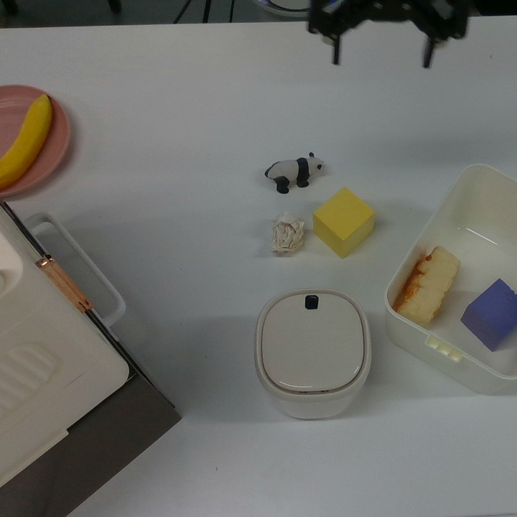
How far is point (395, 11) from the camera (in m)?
0.587
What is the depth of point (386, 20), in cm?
59.7
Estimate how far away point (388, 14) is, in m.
0.589
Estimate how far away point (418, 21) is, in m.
0.588
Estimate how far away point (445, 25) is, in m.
0.613
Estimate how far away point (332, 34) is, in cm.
61.0
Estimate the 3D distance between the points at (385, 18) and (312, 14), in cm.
6.8
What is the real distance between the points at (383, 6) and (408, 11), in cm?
2.4
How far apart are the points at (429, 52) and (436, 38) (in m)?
0.021
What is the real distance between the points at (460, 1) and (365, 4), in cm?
8.5
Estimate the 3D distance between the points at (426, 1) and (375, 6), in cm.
4.7
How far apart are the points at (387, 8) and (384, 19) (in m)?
0.014
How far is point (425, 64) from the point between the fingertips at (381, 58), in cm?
4.6
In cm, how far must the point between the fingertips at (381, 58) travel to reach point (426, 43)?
4.9
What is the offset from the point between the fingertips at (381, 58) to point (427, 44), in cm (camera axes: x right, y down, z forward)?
4.5, -0.8, -2.1
